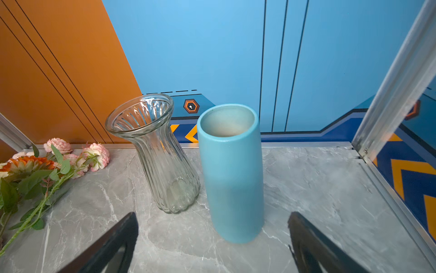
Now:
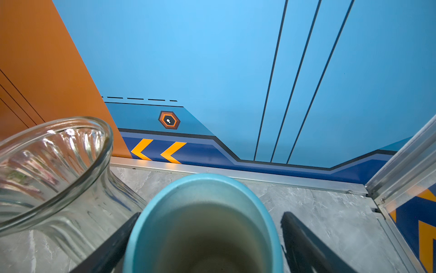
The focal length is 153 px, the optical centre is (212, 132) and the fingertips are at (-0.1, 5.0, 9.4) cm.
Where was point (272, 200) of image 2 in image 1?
[274, 157]
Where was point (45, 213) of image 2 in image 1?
[140, 132]
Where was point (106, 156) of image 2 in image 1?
[168, 114]
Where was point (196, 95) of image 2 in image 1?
[210, 83]
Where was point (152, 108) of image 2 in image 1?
[179, 98]
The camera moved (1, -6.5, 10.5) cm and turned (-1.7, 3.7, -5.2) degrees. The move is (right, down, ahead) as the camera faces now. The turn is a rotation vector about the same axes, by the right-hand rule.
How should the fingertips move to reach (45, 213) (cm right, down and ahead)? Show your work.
Same point in image 1: (140, 132)
Lens distortion: small
With the camera's turn undone = (140, 132) rotated by (1.7, -3.7, 5.2) degrees = (128, 120)
Disparity in y = 120 - 213 = -93 px
Pixels from centre = 120 - 132 = -12 px
Depth = (focal length × move down - pixels from centre × move ahead) / disparity = (153 × (-6.5) - (-12) × 10.5) / (-93) = (-994.5 - (-126)) / (-93) = -868.5 / (-93) = 9.3 cm
Right of the camera ≈ -10.2 cm
Down from the camera ≈ 4.7 cm
Offset = (right, down, depth) - fingertips = (-10.2, 4.7, 9.3) - (-0.1, 5.0, 9.4) = (-10.1, -0.3, -0.1) cm
Would the fingertips close on that exact spot? no
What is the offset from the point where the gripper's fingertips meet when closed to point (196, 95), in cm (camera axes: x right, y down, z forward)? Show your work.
Same point in image 1: (210, 83)
Lens distortion: small, but non-square pixels can throw off triangulation
Estimated depth ≈ 27.8 cm
Right of the camera ≈ -2.9 cm
Down from the camera ≈ -6.2 cm
Offset = (right, down, depth) - fingertips = (-2.9, -6.2, 27.8) - (-0.1, 5.0, 9.4) = (-2.8, -11.2, 18.4) cm
Would the fingertips close on that exact spot? no
